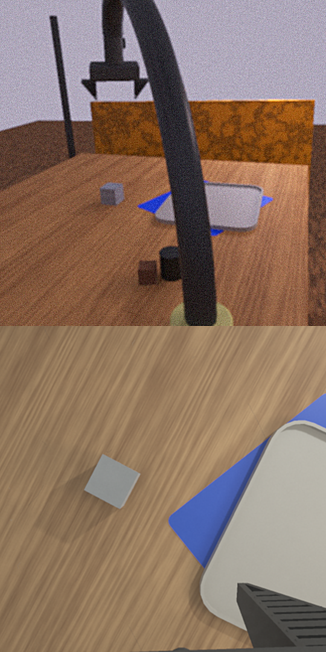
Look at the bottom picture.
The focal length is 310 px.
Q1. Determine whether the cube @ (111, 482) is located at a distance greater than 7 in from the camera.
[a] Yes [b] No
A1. a

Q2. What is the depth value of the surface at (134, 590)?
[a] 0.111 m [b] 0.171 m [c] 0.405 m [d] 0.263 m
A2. c

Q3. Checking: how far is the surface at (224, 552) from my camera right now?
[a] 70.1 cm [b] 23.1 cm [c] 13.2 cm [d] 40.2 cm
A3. d

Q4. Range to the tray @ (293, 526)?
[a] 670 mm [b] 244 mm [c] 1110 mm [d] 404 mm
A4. d

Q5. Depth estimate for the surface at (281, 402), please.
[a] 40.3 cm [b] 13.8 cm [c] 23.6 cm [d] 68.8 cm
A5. a

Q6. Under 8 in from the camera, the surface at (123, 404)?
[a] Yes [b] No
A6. b

